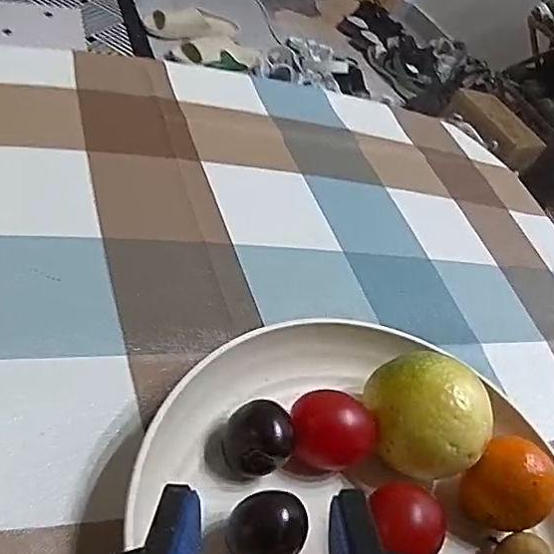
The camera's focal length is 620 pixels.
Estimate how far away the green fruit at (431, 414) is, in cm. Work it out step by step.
True size ≈ 4.7 cm
Opposite edges: (412, 353), (450, 475)
Size in the image = √((450 - 412)² + (475 - 353)²) = 128 px
Depth = focal length · true size / size in the image = 620 · 4.7 / 128 = 22.8 cm
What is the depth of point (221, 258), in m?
0.284
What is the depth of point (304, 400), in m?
0.215
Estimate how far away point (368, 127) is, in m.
0.436
